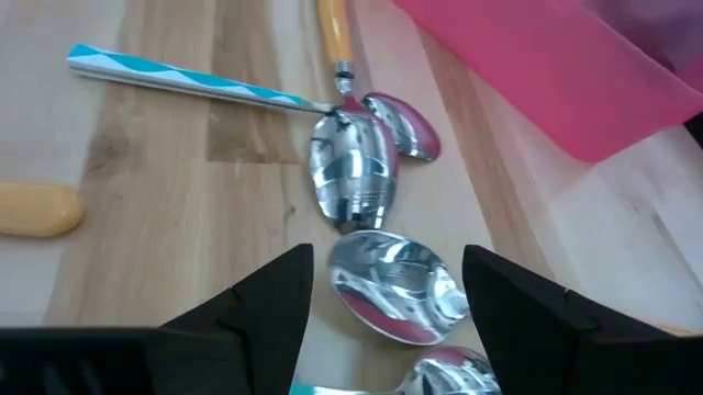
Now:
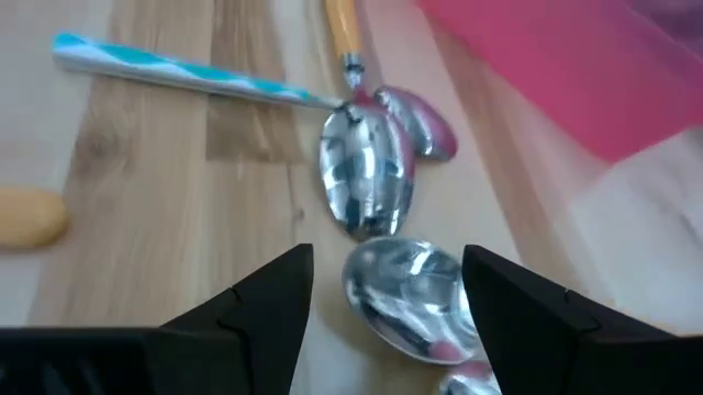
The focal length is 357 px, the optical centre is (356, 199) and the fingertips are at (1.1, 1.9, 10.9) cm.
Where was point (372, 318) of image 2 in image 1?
[351, 302]
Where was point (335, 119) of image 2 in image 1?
[326, 122]
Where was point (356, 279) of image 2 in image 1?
[339, 267]
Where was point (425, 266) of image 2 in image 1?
[400, 254]
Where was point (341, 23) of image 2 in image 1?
[334, 33]
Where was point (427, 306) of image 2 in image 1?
[400, 290]
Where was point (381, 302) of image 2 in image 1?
[359, 287]
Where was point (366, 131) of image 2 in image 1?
[354, 133]
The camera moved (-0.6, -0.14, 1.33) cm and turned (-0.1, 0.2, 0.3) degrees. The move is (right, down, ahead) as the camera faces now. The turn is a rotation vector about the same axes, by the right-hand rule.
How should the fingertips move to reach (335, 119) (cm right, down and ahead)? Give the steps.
Match in image 1: (326, 122)
Lens distortion: small
Without the rotation = (326, 122) rotated by (0.1, -0.2, -0.3) degrees = (324, 121)
Disparity in x = 324 - 335 = -11 px
Pixels from centre = 324 - 356 = -32 px
Depth = (focal length * move right - pixels from centre * move ahead) / disparity = (357 * (-0.6) - (-32) * 1.33) / (-11) = (-214.2 - (-42.56)) / (-11) = -171.64 / (-11) = 15.6 cm
Right of the camera = (x - centre x) * depth / focal length = (335 - 356) * 15.6 / 357 = -0.9 cm
Down from the camera = (y - centre y) * depth / focal length = (119 - 199) * 15.6 / 357 = -3.5 cm
From the fingertips = (right, down, depth) - fingertips = (-0.9, -3.5, 15.6) - (1.1, 1.9, 10.9) = (-2.0, -5.4, 4.7) cm
Between the fingers? no
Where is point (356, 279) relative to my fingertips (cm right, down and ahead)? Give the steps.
Match in image 1: (339, 267)
Lens distortion: small
Without the rotation = (339, 267) rotated by (0.1, -0.2, -0.3) degrees = (338, 266)
Disparity in x = 338 - 356 = -18 px
Pixels from centre = 338 - 356 = -18 px
Depth = (focal length * move right - pixels from centre * move ahead) / disparity = (357 * (-0.6) - (-18) * 1.33) / (-18) = (-214.2 - (-23.94)) / (-18) = -190.26 / (-18) = 10.6 cm
Right of the camera = (x - centre x) * depth / focal length = (356 - 356) * 10.6 / 357 = 0.0 cm
Down from the camera = (y - centre y) * depth / focal length = (279 - 199) * 10.6 / 357 = 2.4 cm
From the fingertips = (right, down, depth) - fingertips = (0.0, 2.4, 10.6) - (1.1, 1.9, 10.9) = (-1.1, 0.5, -0.3) cm
Between the fingers? yes
